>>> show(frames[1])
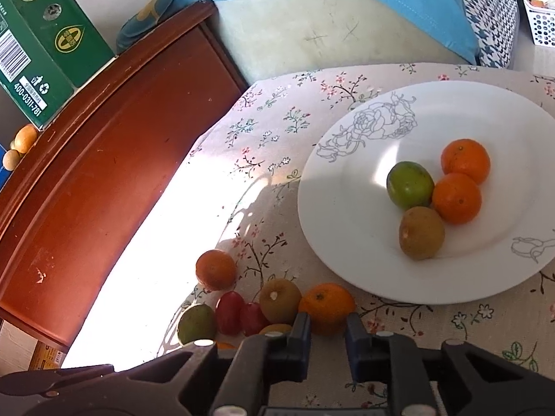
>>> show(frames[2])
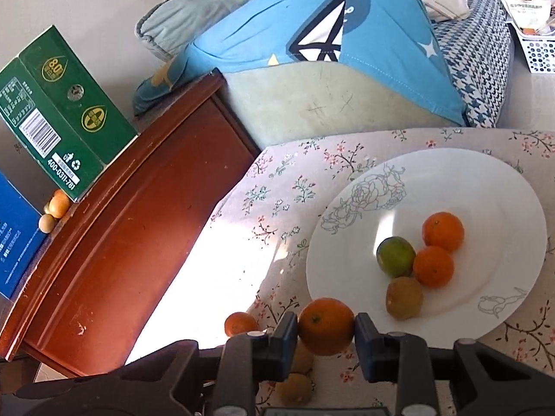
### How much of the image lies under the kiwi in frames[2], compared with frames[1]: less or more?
less

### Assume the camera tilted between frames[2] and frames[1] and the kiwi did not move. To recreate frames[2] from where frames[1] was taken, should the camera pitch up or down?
up

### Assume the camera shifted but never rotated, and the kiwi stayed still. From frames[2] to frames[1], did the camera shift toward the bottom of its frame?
yes

